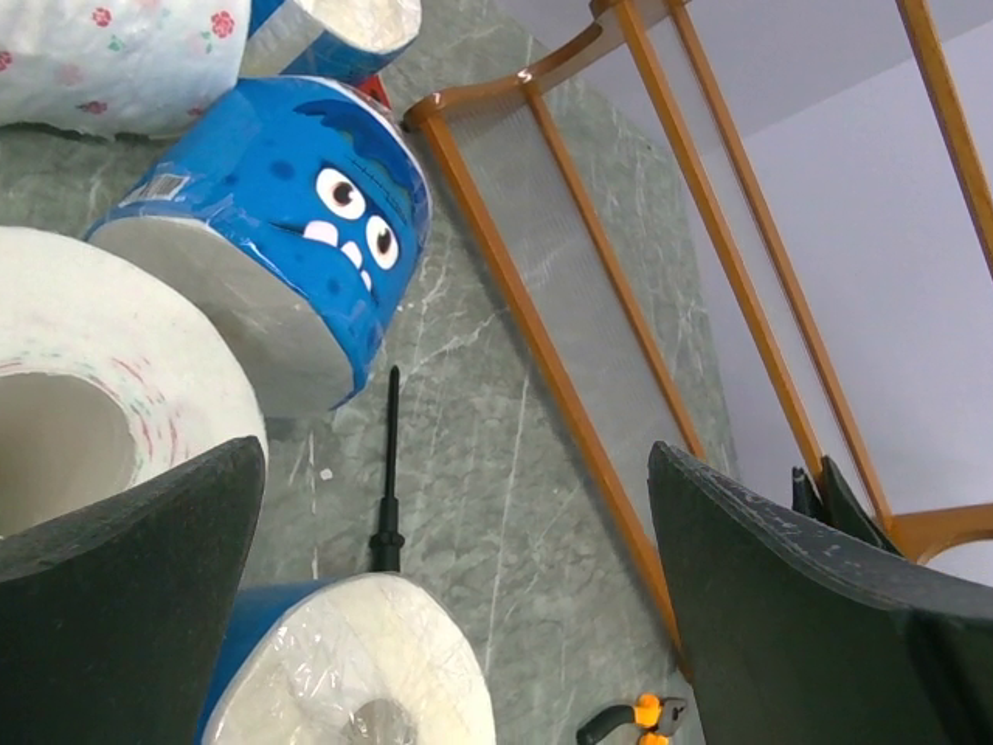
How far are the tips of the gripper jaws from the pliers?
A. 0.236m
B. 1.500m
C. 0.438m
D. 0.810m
C
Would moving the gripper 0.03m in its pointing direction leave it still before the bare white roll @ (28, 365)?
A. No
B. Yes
A
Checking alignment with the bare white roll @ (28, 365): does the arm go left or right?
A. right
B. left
B
